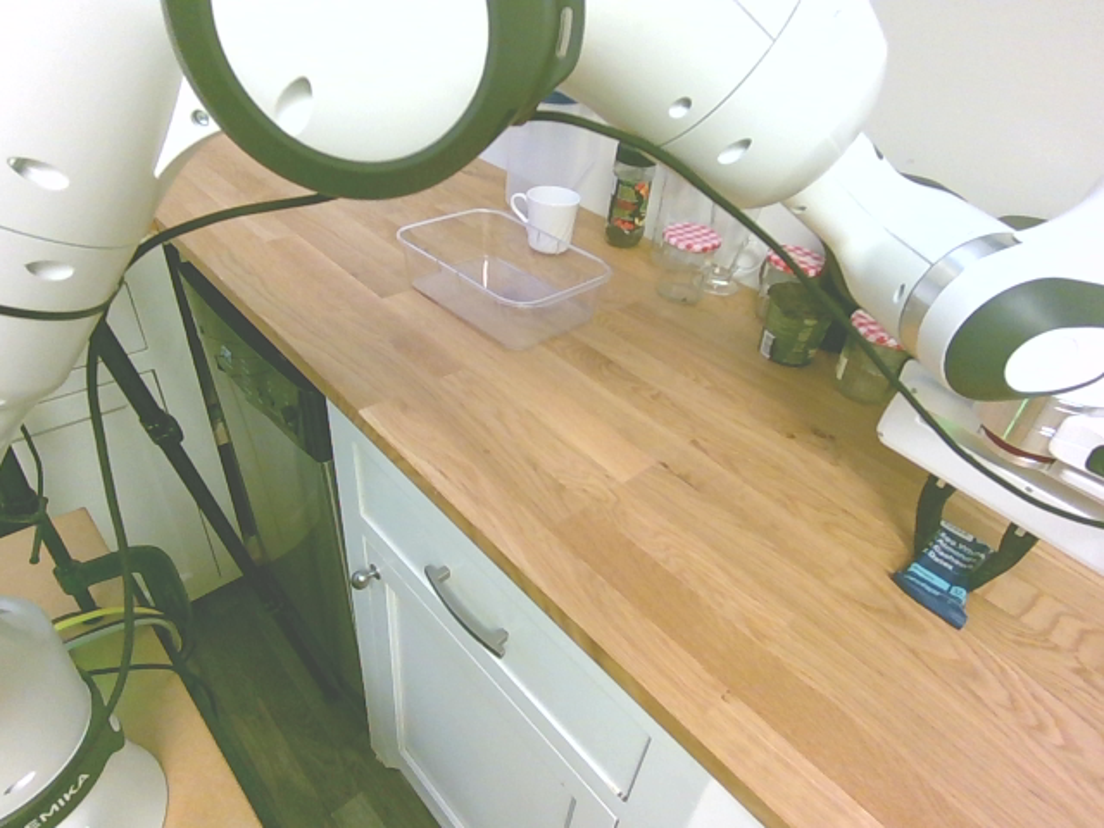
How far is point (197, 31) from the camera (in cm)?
16.5
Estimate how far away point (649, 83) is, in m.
0.257
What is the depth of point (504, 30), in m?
0.181
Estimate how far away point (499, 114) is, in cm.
19.7
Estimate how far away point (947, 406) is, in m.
0.525
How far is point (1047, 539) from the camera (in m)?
0.495
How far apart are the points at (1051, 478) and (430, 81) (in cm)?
51.3
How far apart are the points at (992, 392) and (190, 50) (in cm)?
42.1
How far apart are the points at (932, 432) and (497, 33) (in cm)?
50.0
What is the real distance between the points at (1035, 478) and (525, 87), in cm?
48.6
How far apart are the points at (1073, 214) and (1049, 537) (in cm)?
24.1
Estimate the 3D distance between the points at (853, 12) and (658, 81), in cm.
7.6
